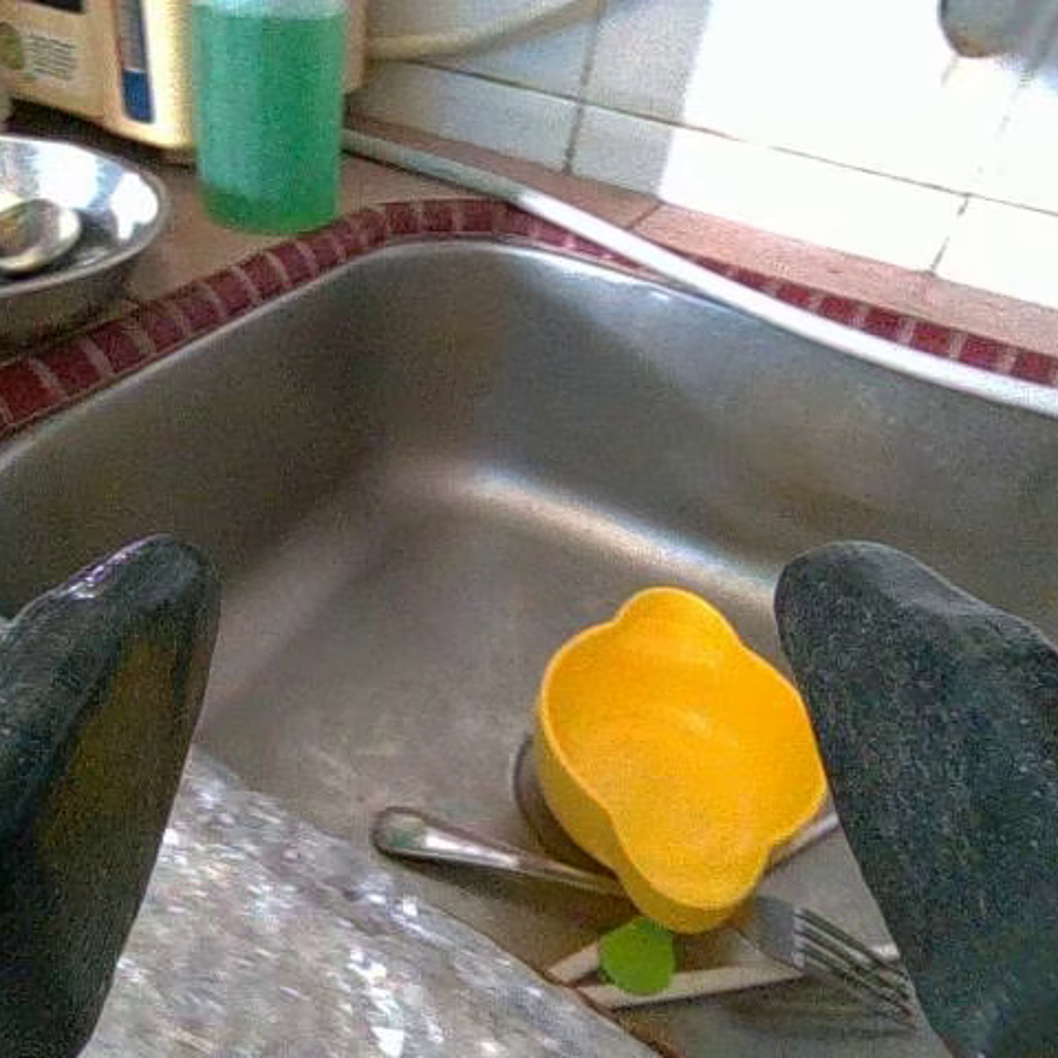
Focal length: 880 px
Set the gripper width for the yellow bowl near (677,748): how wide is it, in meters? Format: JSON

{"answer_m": 0.103}

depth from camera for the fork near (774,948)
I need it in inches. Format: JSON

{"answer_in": 12.0}

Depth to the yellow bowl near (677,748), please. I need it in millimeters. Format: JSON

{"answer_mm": 343}

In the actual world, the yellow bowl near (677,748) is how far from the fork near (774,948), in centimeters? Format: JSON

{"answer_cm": 7.5}

